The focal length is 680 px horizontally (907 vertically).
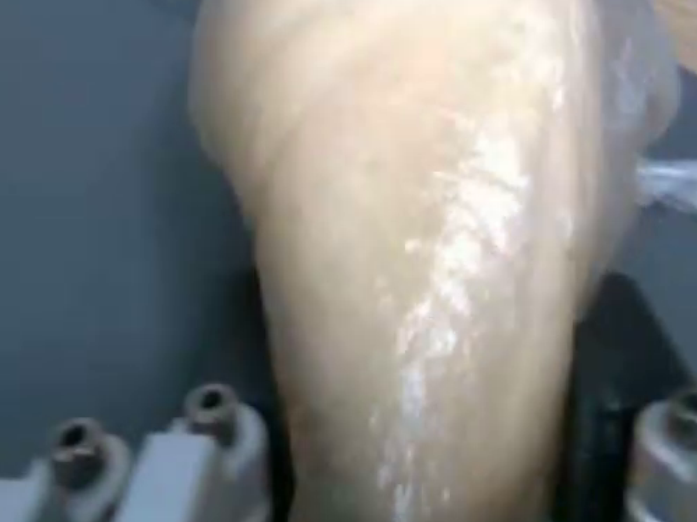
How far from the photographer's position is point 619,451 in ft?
0.286

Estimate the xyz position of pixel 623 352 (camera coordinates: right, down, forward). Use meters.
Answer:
(0.039, 0.010, 0.094)

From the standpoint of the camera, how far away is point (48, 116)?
0.140 metres

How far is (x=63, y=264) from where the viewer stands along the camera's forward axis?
0.400 feet

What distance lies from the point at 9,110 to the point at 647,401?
0.125 metres

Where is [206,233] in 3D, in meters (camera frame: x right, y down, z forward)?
(-0.028, -0.004, 0.133)

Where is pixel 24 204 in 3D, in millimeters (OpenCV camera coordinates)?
(-60, -8, 127)

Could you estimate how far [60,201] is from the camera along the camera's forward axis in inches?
5.08

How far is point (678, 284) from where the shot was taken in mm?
149

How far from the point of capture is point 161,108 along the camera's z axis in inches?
5.82

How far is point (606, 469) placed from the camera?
0.088 metres

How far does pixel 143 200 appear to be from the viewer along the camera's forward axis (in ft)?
0.438

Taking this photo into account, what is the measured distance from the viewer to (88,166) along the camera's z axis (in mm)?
135
